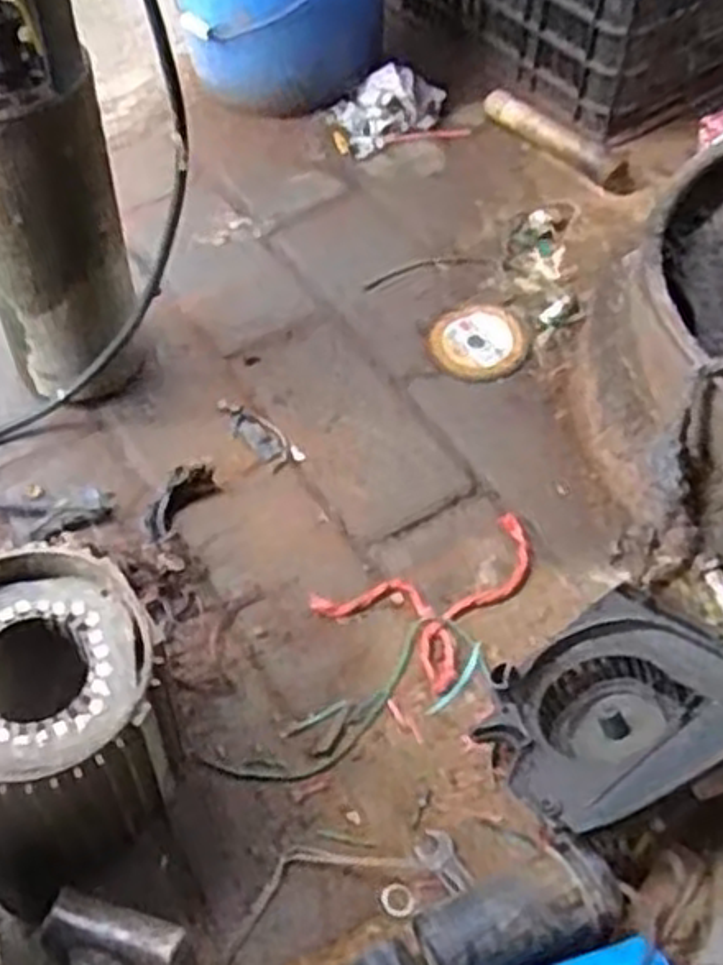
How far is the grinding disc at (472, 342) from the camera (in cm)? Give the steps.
Opposite edges: (427, 342), (530, 342)
Real span ≈ 9.8 cm
Span in the image = 530 − 427 = 103 px
Focal length ≈ 1030 px
Distance = focal length × real span / span in the image = 1030 × 9.8 / 103 = 98.0 cm
